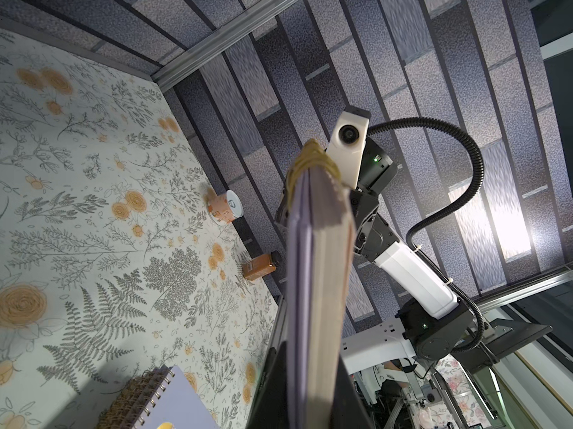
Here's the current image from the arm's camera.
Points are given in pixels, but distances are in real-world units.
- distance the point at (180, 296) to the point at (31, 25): 48.8 cm.
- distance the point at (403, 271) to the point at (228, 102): 64.0 cm.
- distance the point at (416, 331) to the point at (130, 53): 84.8 cm.
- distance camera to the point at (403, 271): 39.3 cm.
